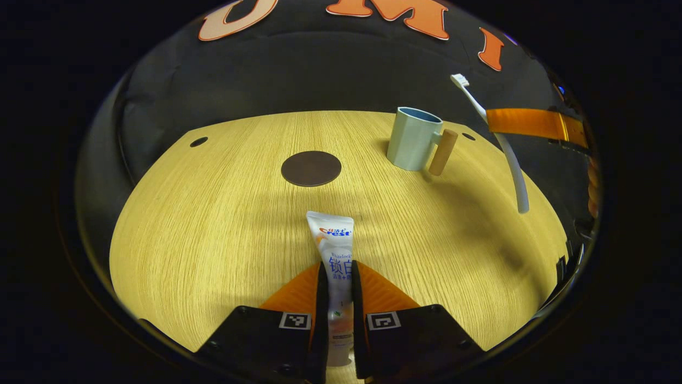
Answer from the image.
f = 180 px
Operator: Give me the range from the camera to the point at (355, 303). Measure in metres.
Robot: 0.083 metres
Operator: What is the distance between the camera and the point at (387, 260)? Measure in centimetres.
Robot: 17.4 centimetres
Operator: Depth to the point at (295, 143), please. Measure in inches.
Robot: 14.3 inches
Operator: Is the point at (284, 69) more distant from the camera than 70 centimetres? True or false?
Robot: false
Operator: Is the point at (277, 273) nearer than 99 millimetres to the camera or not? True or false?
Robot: false
